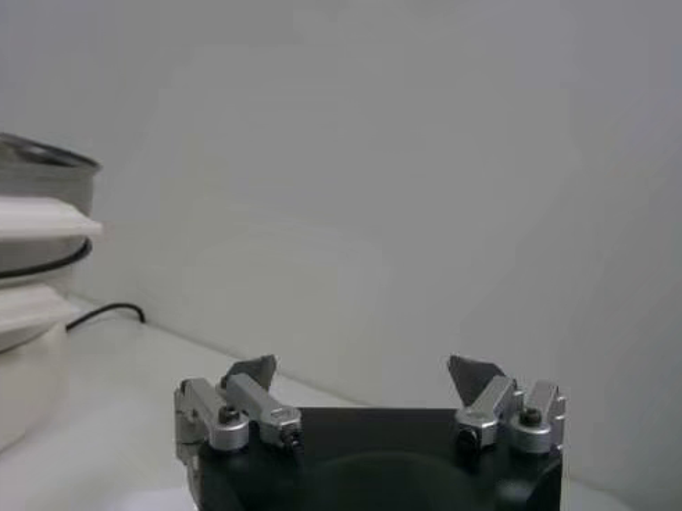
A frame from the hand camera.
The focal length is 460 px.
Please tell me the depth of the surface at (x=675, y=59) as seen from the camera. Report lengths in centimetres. Approximately 42.2 cm.
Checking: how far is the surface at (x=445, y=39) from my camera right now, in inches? Looks like 19.0 in.
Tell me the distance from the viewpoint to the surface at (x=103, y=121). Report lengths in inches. 24.8 in or so.
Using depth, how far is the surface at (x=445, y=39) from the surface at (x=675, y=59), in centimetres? Close to 21.7 cm.
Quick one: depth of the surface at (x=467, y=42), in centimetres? Estimated at 47.7 cm.
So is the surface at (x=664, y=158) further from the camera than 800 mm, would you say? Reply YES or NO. NO
